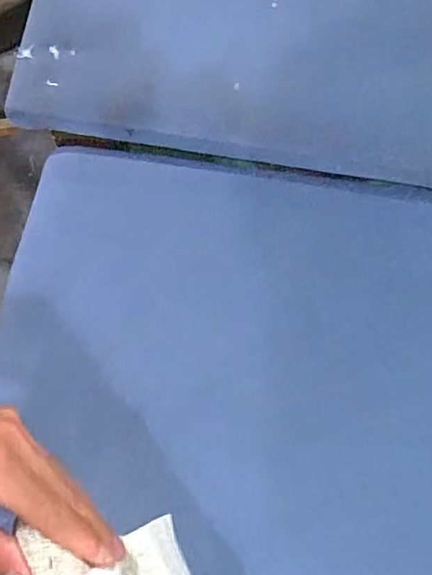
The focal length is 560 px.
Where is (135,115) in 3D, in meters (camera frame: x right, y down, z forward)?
(-0.081, -0.172, 0.532)

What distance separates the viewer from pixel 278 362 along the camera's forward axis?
1.814ft

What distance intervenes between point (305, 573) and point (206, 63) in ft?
1.569

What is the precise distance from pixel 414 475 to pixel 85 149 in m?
0.437

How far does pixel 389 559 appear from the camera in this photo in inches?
21.28

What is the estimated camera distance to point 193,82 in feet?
1.784

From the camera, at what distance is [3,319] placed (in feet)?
1.694

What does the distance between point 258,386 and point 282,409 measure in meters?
0.029

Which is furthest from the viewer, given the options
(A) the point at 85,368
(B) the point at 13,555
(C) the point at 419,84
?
(C) the point at 419,84

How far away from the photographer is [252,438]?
1.783ft

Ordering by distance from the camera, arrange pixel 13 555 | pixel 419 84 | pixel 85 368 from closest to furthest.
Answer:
pixel 13 555 → pixel 85 368 → pixel 419 84

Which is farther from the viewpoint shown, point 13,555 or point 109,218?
point 109,218

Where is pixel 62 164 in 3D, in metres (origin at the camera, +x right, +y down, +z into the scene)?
(-0.163, -0.130, 0.559)

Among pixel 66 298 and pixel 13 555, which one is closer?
pixel 13 555

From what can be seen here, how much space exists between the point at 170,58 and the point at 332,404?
1.210 feet

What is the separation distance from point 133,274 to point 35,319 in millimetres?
104

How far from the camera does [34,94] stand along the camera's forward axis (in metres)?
0.527

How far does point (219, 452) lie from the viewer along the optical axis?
539 millimetres

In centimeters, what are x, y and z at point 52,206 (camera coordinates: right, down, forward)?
(-16.8, -8.4, 54.9)

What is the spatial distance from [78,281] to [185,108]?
20.4 centimetres

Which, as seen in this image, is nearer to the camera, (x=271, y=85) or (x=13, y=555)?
(x=13, y=555)

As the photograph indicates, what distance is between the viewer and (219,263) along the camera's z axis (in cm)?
56.7

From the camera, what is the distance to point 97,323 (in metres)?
0.538
